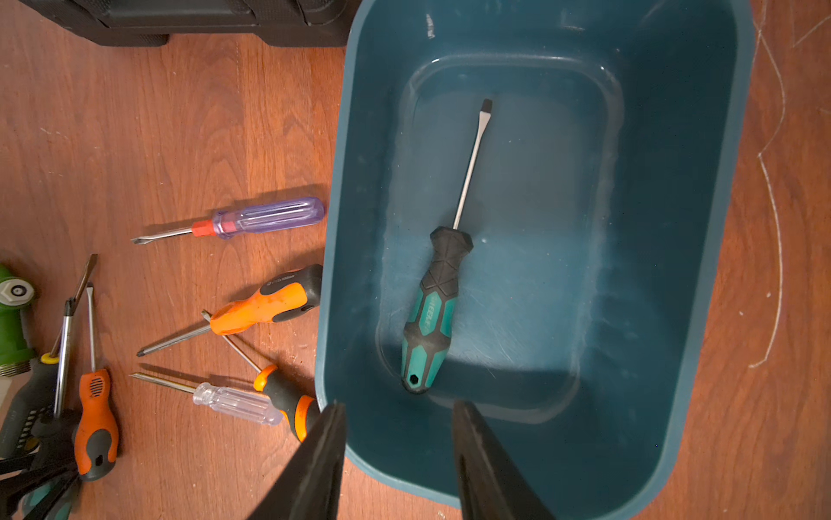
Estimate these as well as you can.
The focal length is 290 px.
**Question:** Is the orange-handled screwdriver near x=96, y=437's pixel x-coordinate greater than half the image width?
**Answer:** no

**Question:** If the long teal screwdriver near x=425, y=345 rolls and bumps the orange-handled screwdriver near x=96, y=437, does the orange-handled screwdriver near x=96, y=437 get pushed left or right as the camera sees it?
**Answer:** left

**Question:** Moving your eyes upward from the bottom of the picture, which do you hit first: the long teal screwdriver near x=425, y=345 or the orange-handled screwdriver near x=96, y=437?
**Answer:** the orange-handled screwdriver

**Question:** With x increasing toward the image's left edge, which of the black-and-orange screwdriver near x=298, y=407 or the long teal screwdriver near x=425, y=345 has the larger x?
**Answer:** the black-and-orange screwdriver

